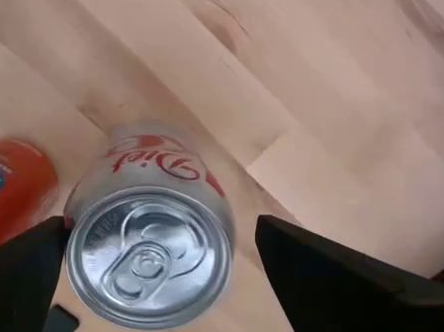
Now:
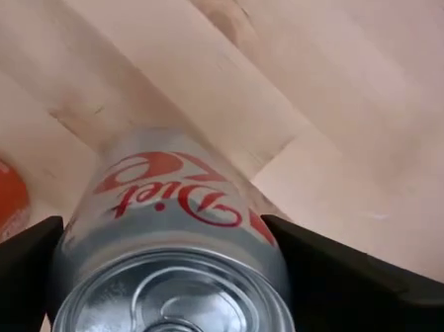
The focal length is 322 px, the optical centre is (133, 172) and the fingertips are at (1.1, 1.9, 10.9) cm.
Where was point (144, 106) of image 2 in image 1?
[157, 104]
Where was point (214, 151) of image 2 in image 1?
[215, 142]
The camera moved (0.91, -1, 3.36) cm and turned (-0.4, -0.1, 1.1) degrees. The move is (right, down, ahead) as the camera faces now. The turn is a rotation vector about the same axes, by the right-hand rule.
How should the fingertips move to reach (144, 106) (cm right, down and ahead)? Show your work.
In image 1: (157, 104)
Lens distortion: small
With the camera's turn undone = (157, 104) rotated by (0.4, 0.1, -1.1) degrees = (156, 101)
Shift in x = 156 - 144 = 12 px
Pixels from centre = 156 - 133 = 23 px
Depth = (focal length * move right - pixels from centre * move ahead) / shift = (322 * 0.91 - 23 * 3.36) / 12 = (293.02 - 77.28) / 12 = 215.74 / 12 = 18.0 cm
Right of the camera = (x - centre x) * depth / focal length = (144 - 133) * 18.0 / 322 = 0.6 cm
Down from the camera = (y - centre y) * depth / focal length = (106 - 172) * 18.0 / 322 = -3.7 cm
Offset = (right, down, depth) - fingertips = (0.6, -3.7, 18.0) - (1.1, 1.9, 10.9) = (-0.5, -5.6, 7.1) cm
Between the fingers? no
